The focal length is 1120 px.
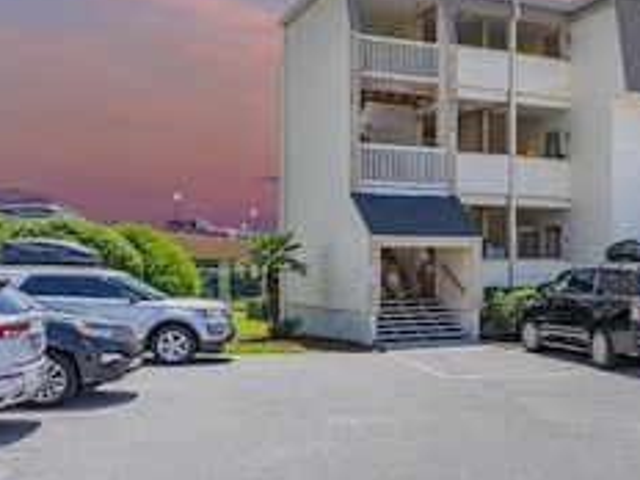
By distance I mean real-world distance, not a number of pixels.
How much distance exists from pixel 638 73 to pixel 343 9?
7.83 metres

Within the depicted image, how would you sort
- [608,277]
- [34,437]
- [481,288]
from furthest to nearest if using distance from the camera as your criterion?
[481,288]
[608,277]
[34,437]

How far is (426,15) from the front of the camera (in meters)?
30.2

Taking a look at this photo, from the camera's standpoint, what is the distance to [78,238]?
28.0 metres

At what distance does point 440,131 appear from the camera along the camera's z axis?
28480 millimetres

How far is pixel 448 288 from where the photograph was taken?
92.9ft

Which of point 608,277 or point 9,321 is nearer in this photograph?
point 9,321

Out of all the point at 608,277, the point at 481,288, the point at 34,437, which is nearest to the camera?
the point at 34,437

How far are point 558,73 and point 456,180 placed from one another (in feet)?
15.1

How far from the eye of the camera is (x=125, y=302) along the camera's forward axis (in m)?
21.5

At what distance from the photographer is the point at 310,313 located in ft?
100

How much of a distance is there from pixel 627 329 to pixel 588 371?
3.41 ft

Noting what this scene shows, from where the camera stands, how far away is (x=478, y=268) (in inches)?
1071

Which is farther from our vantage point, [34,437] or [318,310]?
[318,310]

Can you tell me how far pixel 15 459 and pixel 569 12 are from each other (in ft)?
73.9

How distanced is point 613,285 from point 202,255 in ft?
131

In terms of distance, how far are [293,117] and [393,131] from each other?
2997 mm

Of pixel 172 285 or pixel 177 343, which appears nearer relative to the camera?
pixel 177 343

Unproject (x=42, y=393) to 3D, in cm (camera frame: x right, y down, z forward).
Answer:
(-347, 191, 1555)

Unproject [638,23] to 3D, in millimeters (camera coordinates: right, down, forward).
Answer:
(8416, -5700, 28615)

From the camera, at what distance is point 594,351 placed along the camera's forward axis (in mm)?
19934

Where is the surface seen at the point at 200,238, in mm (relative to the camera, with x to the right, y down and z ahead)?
(-5808, -175, 58128)

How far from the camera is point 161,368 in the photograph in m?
20.6
